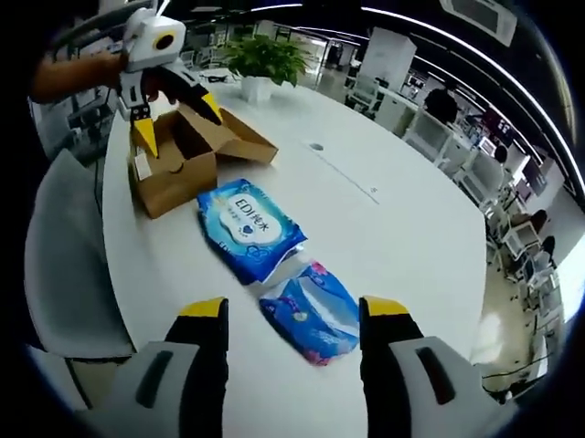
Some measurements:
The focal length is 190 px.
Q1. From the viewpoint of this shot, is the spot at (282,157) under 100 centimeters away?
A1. Yes.

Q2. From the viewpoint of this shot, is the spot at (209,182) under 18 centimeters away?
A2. No.

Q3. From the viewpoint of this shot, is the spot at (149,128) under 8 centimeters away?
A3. No.

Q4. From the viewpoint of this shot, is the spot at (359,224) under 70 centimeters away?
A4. Yes.

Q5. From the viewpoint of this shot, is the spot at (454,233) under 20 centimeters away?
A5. No.

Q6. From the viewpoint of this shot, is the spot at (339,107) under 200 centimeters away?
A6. Yes.

